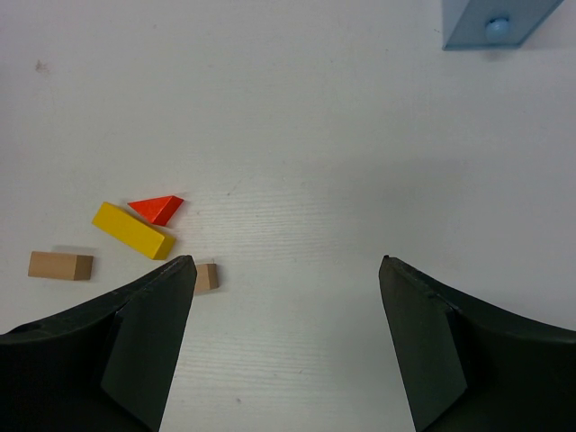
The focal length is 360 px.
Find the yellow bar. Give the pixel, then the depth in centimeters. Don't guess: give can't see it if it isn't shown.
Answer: [133, 230], 33.4 cm
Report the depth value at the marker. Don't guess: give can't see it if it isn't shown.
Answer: can't see it
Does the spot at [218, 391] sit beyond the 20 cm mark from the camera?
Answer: Yes.
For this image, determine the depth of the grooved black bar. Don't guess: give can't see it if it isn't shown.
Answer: can't see it
